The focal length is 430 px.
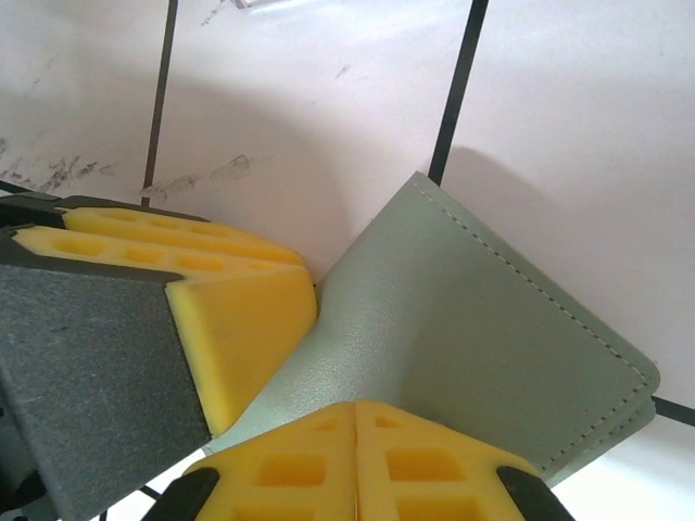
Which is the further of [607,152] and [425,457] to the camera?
[607,152]

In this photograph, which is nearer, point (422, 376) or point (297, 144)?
point (422, 376)

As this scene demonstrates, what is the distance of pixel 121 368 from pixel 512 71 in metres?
0.111

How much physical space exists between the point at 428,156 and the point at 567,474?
8.5 cm

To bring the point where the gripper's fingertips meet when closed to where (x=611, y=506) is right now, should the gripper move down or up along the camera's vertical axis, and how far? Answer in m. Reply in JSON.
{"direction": "down", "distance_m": 0.027}

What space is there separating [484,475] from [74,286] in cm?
7.3

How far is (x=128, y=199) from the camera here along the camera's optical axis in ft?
0.517

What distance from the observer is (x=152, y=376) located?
0.082 meters

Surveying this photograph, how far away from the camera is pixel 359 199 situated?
0.408 ft

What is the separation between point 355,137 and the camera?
12.3 cm

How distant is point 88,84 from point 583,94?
6.56 inches

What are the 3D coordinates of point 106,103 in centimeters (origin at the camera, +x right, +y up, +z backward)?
(-8.9, 6.0, -15.7)

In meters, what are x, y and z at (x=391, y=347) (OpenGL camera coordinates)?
(0.011, -0.021, -0.106)

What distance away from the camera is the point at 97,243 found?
0.091 metres

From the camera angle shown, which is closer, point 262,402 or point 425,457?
point 425,457

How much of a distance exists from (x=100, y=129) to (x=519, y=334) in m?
0.160

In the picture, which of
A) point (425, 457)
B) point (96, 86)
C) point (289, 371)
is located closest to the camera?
point (425, 457)

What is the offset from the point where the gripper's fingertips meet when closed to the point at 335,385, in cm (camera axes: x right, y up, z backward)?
(-0.5, 0.2, -2.2)

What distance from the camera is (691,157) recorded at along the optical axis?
95mm

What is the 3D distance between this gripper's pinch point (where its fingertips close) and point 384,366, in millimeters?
19

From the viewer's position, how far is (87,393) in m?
0.079

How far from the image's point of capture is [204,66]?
140 mm

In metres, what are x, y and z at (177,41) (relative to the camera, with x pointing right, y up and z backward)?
(-0.057, 0.075, -0.143)

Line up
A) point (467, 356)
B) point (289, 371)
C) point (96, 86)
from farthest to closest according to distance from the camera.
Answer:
point (96, 86), point (289, 371), point (467, 356)

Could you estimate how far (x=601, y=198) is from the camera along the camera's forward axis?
102 mm

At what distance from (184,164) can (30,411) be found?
3.66 inches

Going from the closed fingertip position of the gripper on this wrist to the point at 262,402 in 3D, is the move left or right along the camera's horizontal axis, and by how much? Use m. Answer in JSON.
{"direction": "left", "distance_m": 0.027}
